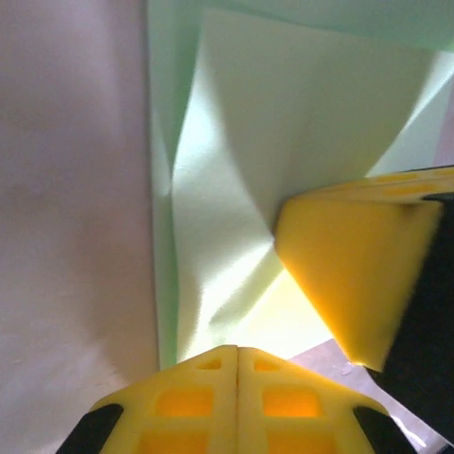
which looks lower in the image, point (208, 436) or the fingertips Point (208, 436) is lower in the image.
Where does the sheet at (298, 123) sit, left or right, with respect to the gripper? The sheet at (298, 123)? right.
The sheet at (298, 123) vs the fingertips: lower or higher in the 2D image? In the 2D image, the sheet at (298, 123) appears higher than the fingertips.
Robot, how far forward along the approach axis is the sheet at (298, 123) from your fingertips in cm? 1.9 centimetres.
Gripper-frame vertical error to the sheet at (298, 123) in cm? A correction of 5.6 centimetres up.
